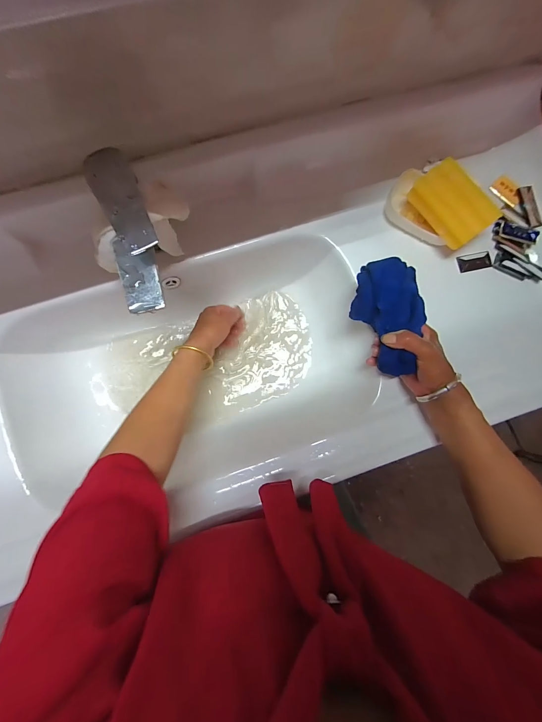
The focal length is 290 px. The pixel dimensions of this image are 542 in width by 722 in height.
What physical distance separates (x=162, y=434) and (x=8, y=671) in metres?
0.198

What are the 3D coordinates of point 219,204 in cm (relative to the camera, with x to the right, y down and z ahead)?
(-7.3, -22.1, 41.3)

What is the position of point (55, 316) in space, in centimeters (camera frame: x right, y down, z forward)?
(-33.9, -7.1, 46.0)

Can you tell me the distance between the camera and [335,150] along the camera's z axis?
409 millimetres

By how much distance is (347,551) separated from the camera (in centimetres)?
23.7

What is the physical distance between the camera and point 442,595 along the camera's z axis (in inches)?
8.60

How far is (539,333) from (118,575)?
62.1cm

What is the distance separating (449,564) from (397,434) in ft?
3.788

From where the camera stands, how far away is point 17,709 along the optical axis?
0.473 feet

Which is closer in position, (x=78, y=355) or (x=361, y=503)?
(x=78, y=355)

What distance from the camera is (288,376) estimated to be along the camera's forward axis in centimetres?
53.4

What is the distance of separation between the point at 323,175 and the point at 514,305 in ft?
1.214

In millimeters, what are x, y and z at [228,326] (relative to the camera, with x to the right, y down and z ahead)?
(-69, -56, 473)

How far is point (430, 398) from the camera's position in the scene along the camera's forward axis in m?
0.374

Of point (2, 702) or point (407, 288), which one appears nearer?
point (2, 702)

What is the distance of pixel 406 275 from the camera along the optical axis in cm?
36.0

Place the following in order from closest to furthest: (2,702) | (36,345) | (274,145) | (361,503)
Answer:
(2,702) → (274,145) → (36,345) → (361,503)

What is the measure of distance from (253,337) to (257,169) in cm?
25.9

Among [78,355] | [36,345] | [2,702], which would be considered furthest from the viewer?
[78,355]

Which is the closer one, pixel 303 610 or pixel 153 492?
pixel 303 610

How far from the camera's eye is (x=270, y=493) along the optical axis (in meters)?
0.315

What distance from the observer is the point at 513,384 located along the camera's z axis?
1.534ft

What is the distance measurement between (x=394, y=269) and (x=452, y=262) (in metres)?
0.166
